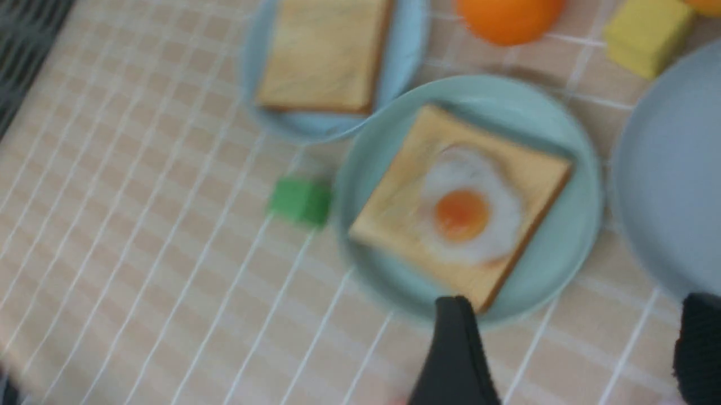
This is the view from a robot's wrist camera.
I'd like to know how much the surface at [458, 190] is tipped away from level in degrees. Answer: 6
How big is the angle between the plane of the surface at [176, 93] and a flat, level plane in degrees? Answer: 0
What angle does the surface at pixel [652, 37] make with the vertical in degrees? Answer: 83
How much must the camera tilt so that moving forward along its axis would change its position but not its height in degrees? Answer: 59
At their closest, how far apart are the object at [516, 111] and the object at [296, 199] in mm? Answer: 10
